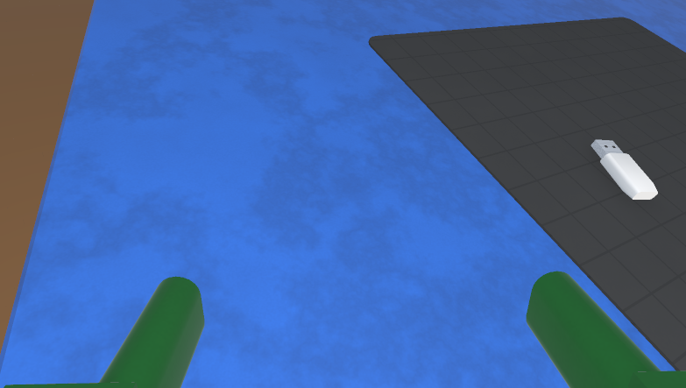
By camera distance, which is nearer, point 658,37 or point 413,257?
point 413,257

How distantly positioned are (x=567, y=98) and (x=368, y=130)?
14.9 cm

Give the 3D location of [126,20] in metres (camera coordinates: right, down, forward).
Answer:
(-0.118, -0.094, 0.231)

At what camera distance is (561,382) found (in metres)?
0.14

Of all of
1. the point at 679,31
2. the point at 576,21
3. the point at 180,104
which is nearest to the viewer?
the point at 180,104

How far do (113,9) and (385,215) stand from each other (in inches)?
7.57

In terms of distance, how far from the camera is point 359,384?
0.13 metres

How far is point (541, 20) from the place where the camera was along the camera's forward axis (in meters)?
0.36

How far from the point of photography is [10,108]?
3.725 feet

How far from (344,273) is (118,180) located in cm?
9.1

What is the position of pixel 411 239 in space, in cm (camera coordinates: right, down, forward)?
(2.7, 1.8, 17.0)

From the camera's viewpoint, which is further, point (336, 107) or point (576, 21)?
point (576, 21)

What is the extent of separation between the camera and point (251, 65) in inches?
8.95

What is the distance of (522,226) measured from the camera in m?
0.19

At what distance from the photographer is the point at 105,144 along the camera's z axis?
0.17 m

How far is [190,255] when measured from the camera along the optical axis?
0.14 metres

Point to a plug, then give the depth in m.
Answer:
[625, 171], 0.220 m

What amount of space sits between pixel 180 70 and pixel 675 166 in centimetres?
27.8
